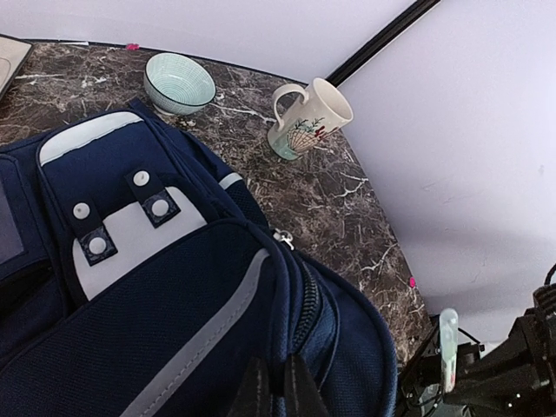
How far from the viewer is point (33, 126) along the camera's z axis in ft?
0.895

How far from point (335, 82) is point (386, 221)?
43.4 centimetres

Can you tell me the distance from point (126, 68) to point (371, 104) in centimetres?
63.2

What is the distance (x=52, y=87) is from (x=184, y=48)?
29.2cm

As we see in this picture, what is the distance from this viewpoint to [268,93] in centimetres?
61.7

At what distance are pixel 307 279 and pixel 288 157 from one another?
0.435m

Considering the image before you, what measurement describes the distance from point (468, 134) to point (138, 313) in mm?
736

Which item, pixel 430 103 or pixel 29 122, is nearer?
pixel 29 122

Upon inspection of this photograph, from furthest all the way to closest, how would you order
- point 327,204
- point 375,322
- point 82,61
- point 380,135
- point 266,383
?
point 380,135 > point 327,204 > point 82,61 > point 375,322 > point 266,383

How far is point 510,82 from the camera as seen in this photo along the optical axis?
0.485 meters

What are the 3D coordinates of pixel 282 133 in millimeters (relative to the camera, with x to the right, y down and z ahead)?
(21, -132, 503)

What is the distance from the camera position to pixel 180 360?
120 millimetres

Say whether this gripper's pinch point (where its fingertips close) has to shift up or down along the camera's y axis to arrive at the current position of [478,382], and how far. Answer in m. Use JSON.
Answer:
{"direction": "down", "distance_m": 0.083}

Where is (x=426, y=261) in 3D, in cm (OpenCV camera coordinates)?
(40.5, 13.3, 69.2)

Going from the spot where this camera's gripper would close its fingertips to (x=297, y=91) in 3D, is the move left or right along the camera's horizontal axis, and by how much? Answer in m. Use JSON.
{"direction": "right", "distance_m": 0.039}

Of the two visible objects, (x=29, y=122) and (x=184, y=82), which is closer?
(x=29, y=122)

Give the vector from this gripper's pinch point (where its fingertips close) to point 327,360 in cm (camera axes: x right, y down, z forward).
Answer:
(1.9, 0.3, 1.0)

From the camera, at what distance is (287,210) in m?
0.483

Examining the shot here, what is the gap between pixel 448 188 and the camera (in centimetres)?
63.7

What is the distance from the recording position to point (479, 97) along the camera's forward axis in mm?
548

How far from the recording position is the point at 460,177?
61.3 centimetres

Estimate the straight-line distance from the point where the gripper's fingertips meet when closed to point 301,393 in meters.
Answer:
0.026

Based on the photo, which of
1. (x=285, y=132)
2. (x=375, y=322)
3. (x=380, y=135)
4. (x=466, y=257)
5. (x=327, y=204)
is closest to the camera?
(x=375, y=322)

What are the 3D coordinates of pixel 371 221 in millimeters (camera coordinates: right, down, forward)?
(224, 27, 635)

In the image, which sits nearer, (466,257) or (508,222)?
(508,222)

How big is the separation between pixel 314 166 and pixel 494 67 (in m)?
0.510

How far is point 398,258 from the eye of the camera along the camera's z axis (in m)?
0.646
